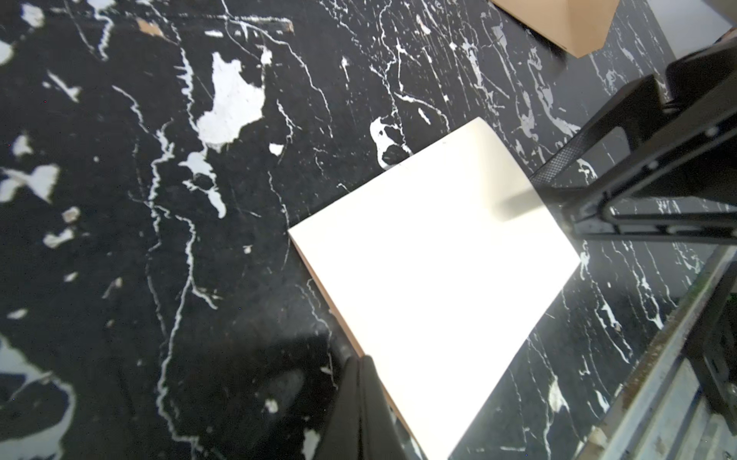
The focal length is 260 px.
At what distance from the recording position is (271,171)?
11.1 cm

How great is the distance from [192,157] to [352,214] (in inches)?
2.65

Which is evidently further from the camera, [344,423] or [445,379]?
[445,379]

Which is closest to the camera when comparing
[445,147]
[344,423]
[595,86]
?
[344,423]

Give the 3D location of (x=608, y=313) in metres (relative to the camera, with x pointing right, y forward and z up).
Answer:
(0.176, 0.183, -0.060)

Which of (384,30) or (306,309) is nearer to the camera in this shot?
(306,309)

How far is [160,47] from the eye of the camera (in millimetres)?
104

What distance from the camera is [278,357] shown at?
0.096 metres

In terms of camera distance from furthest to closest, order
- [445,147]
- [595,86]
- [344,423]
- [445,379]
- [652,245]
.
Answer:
[595,86]
[652,245]
[445,147]
[445,379]
[344,423]

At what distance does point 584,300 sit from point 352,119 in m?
0.191

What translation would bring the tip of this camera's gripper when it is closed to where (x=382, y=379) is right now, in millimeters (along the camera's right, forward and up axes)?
(9, 10, -9)

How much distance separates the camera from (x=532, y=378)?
0.468 feet

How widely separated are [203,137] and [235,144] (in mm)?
12

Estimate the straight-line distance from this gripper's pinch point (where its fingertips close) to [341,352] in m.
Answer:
0.013

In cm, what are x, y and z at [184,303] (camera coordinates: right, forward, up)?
(-6.1, 8.9, -2.6)

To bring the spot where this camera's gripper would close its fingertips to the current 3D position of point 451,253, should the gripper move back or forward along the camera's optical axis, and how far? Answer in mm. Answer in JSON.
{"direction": "forward", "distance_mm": 36}

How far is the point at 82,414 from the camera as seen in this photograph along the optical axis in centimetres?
7.4

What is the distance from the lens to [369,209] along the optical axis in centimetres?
12.2

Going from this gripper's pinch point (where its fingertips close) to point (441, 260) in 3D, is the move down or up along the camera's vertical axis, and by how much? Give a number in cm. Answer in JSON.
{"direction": "up", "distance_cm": 3.4}

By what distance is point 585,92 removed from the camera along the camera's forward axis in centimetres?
24.6

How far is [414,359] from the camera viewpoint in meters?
0.112

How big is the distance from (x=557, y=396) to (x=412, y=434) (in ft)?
0.328

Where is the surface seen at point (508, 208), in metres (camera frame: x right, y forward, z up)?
(0.089, 0.155, 0.009)

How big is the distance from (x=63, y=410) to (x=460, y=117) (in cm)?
20.9

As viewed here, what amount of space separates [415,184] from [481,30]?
15.1 centimetres

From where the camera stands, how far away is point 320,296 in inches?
4.23

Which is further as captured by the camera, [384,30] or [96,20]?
[384,30]
